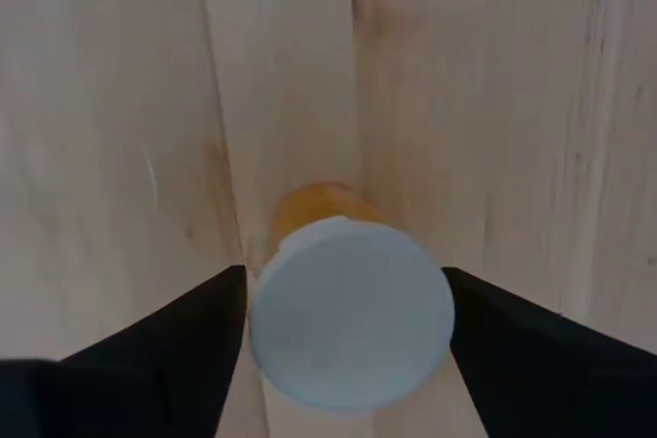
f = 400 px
object width the white cap (centimeters): 4.4
